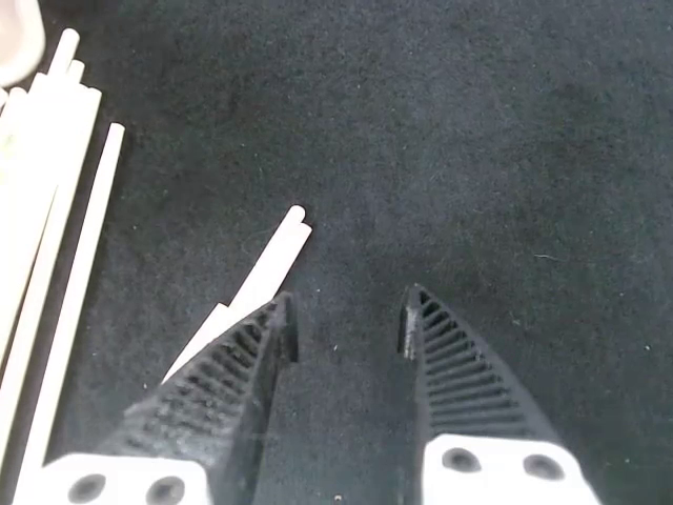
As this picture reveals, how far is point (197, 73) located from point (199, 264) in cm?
7.3

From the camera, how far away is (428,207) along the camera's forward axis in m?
0.17

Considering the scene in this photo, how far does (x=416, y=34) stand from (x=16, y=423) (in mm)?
198

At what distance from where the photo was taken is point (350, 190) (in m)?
0.17

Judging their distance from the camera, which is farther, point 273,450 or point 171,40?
point 171,40

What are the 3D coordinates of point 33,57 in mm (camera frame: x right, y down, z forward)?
(-112, -71, 180)

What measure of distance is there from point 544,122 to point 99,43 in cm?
17.0

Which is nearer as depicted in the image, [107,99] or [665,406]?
[665,406]

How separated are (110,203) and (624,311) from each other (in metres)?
0.18

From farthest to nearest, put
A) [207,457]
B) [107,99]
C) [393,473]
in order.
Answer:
[107,99] > [393,473] > [207,457]

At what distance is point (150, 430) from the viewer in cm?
8.4

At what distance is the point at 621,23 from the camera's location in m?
0.18

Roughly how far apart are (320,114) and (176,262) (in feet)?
0.25

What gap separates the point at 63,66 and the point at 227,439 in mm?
162

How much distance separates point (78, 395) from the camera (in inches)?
6.33

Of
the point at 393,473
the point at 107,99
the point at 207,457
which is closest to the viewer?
the point at 207,457

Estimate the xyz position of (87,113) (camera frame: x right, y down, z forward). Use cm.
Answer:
(-8.9, -4.9, 17.6)

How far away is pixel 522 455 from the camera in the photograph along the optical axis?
79 mm

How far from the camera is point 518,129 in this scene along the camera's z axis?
6.84 inches

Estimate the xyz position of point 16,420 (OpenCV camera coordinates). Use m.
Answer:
(-0.105, 0.058, 0.160)

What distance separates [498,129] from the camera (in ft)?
0.57

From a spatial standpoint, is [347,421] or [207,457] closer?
[207,457]

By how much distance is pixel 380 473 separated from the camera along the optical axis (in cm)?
15.4
